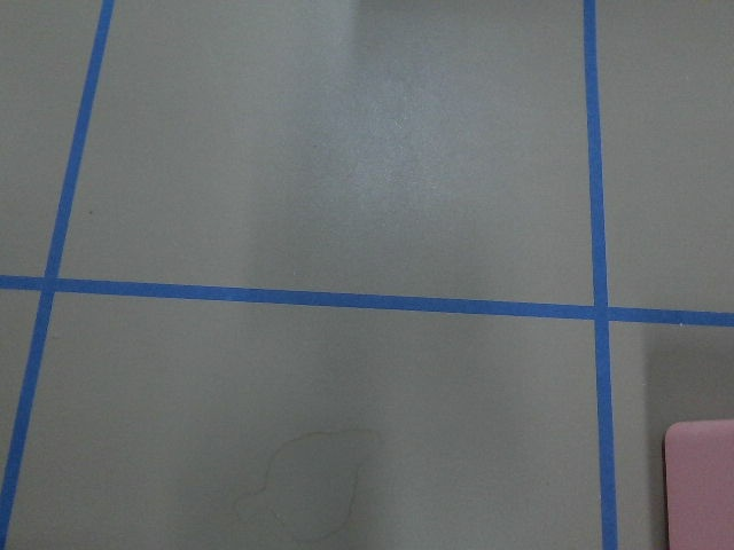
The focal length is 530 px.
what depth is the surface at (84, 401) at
37.0 cm

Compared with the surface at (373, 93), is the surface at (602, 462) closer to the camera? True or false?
True

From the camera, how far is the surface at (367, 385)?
37.1 cm

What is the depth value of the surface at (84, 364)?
37.5 cm

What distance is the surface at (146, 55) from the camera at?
43.1 cm

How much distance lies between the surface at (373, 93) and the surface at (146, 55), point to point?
18.8 cm

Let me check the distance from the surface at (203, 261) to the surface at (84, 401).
12.6 cm

